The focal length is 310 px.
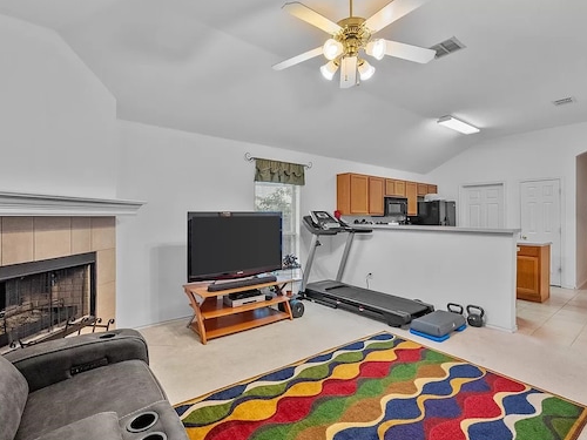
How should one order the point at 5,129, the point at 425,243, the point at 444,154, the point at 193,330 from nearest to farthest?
the point at 5,129, the point at 193,330, the point at 425,243, the point at 444,154

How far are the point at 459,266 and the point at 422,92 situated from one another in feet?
7.32

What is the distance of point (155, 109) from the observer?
3.30 meters

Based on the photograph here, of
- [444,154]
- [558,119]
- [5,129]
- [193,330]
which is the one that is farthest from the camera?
[444,154]

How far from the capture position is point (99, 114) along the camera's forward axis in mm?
2776

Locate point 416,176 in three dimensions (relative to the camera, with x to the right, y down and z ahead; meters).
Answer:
(2.66, -0.94, 6.88)

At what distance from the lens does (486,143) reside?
626 cm

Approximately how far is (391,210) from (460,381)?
148 inches

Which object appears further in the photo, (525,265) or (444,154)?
(444,154)

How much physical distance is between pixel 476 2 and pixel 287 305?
3300mm

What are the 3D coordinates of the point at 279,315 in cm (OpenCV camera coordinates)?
(-16, 113, 373)

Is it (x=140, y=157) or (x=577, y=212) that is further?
(x=577, y=212)

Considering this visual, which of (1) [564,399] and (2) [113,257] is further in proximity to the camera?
(2) [113,257]

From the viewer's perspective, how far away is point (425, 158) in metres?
6.41

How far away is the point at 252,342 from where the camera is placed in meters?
3.07

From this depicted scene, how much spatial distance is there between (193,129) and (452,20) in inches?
111

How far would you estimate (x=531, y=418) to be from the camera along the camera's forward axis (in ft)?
6.26

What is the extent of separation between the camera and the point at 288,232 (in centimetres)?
492

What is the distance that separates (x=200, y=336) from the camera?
10.4ft

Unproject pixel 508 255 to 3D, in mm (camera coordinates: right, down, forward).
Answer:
(2245, 369, 3315)

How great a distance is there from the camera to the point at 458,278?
3749mm

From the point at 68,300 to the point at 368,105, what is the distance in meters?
4.11

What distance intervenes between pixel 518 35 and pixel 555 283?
4509mm
